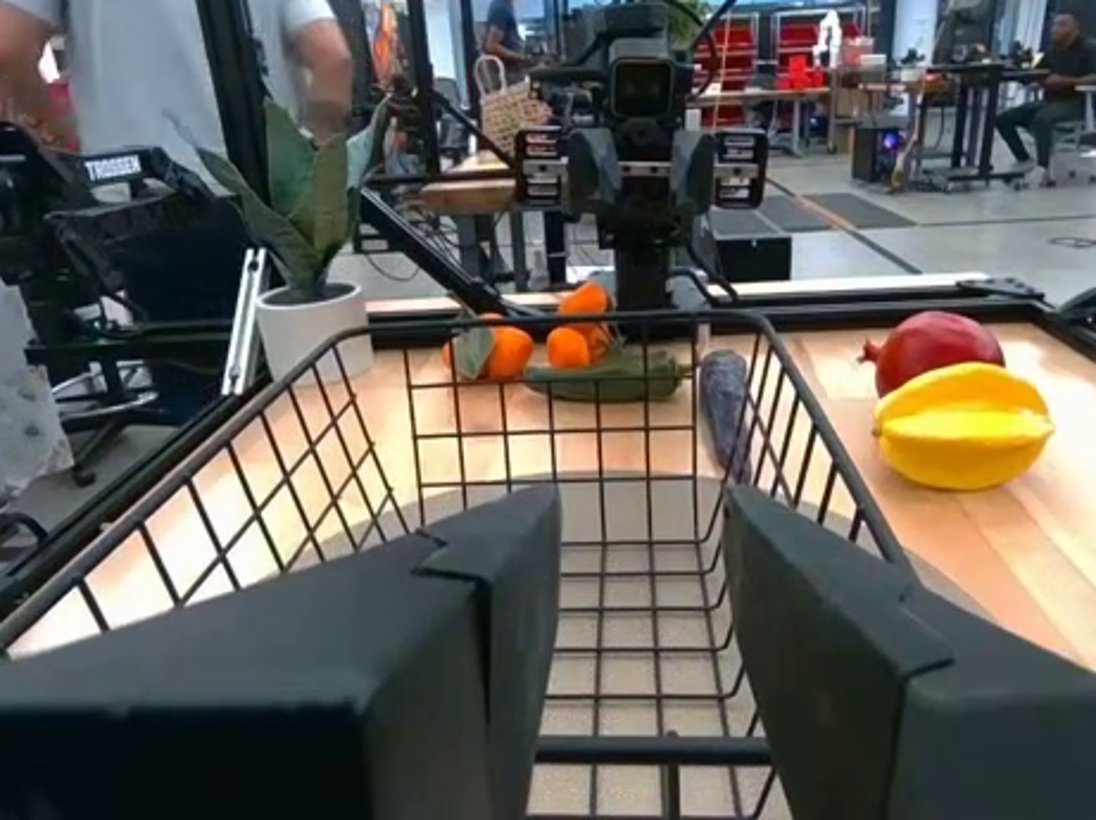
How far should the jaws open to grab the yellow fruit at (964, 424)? 9.5 centimetres
